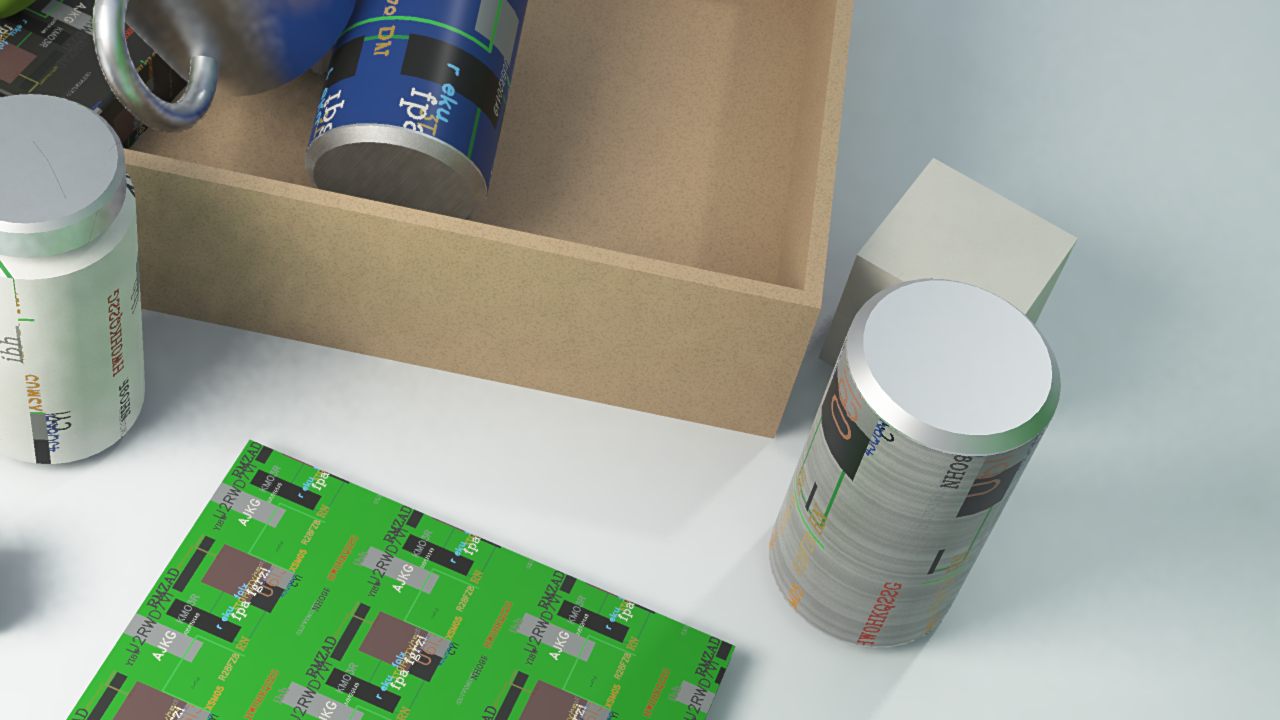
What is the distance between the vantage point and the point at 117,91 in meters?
0.672

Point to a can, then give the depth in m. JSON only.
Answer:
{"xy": [911, 459], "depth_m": 0.611}

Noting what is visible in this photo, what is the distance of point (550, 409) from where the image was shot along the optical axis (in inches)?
29.00

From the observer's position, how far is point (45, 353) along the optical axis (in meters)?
0.637

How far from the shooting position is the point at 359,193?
2.453 feet

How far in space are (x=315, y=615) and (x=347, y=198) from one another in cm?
13.6

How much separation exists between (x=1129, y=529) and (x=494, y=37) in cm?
28.9

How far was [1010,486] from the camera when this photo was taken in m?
0.634

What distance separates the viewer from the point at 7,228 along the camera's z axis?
595mm

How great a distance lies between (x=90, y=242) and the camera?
61.5 centimetres

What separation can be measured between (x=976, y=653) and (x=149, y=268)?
31.2 cm

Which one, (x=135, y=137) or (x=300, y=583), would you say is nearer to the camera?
(x=300, y=583)

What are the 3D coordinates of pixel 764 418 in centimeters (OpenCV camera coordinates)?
(4.4, 2.1, 73.6)

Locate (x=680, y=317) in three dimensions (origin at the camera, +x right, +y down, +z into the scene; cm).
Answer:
(1.4, -1.4, 69.9)

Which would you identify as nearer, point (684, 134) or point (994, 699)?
point (994, 699)

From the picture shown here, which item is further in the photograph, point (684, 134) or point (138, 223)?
point (684, 134)

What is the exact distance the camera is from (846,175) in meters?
0.829

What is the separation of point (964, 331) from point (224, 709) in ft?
0.831
